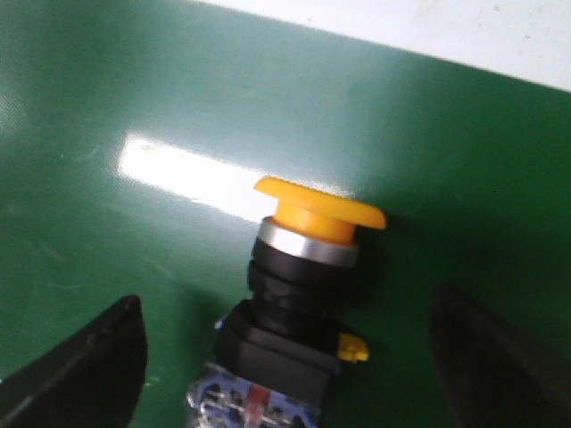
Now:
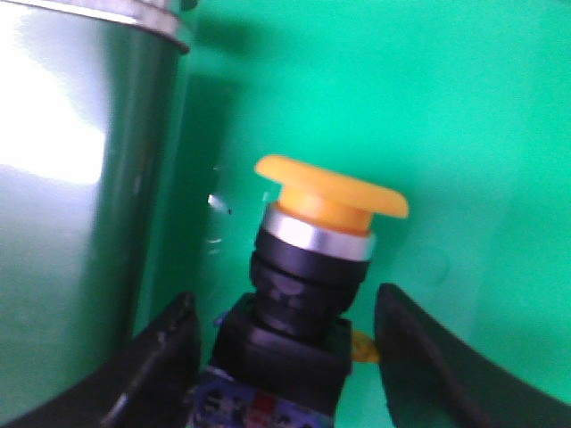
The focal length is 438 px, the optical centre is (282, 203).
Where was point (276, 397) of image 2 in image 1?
moved
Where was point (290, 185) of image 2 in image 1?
moved
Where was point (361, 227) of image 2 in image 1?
moved
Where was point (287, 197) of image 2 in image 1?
moved
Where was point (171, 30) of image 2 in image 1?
out of view
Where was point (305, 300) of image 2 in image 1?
moved
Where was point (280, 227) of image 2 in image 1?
moved
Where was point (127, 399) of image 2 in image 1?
on the gripper
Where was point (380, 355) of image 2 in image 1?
on the gripper
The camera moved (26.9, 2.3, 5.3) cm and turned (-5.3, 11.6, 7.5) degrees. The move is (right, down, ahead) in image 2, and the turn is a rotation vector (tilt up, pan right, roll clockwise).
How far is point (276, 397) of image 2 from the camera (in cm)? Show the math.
In image 1: it moved, so can't triangulate
Depth ≈ 9.4 cm
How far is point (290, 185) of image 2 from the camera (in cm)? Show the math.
In image 1: it moved, so can't triangulate
Depth ≈ 10.1 cm
